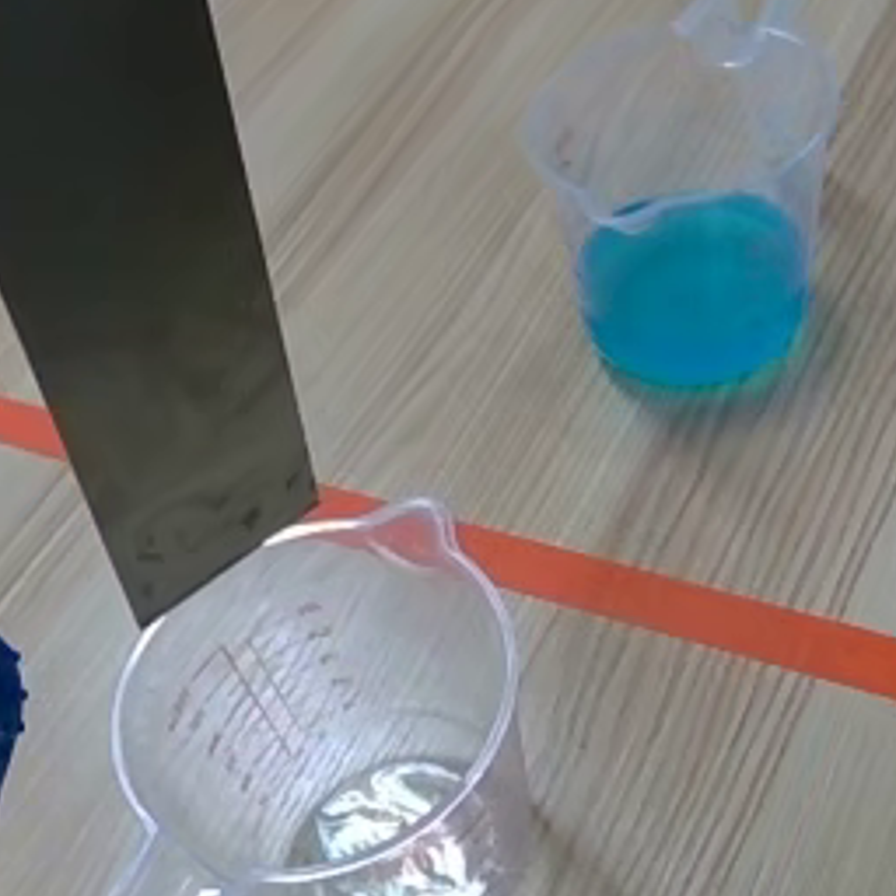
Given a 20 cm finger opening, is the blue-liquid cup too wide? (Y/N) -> N
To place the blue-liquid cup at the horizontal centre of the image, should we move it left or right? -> left
